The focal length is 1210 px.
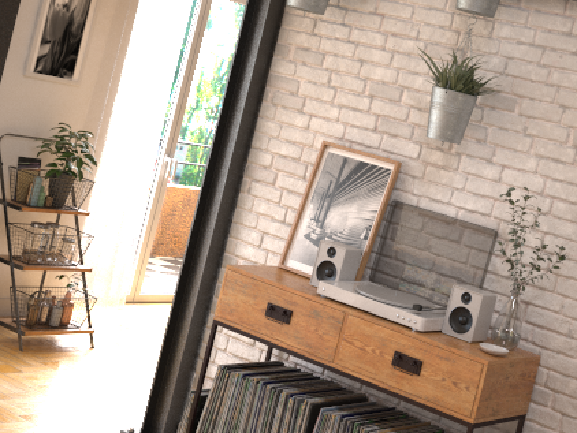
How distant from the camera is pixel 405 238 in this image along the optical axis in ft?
16.6

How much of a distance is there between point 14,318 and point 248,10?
7.88 feet

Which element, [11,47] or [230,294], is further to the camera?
[11,47]

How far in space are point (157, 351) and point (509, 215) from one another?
3192mm

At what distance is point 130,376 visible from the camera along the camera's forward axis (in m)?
6.74

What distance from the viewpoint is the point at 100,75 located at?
294 inches

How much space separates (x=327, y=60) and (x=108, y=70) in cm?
246

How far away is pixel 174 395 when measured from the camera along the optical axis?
5682 mm

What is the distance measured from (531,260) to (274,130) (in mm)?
1423

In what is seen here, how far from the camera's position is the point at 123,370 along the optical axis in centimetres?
681

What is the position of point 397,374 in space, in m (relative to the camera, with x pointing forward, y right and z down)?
(4.52, 0.40, 0.59)

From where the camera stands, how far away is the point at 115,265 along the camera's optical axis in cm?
795

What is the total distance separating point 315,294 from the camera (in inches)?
190

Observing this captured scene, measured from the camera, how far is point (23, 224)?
7.36m

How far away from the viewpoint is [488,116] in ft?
15.9

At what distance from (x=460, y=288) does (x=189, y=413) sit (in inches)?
51.3

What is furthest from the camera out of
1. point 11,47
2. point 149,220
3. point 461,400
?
point 149,220

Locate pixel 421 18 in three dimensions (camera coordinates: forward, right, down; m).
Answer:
(5.08, 0.56, -0.84)

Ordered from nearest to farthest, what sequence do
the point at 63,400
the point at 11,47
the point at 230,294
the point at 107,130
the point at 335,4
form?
the point at 230,294 < the point at 335,4 < the point at 63,400 < the point at 11,47 < the point at 107,130

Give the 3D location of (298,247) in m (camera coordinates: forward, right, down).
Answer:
(5.26, 0.05, 0.13)

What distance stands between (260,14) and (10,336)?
255cm

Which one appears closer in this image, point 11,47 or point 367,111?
point 367,111
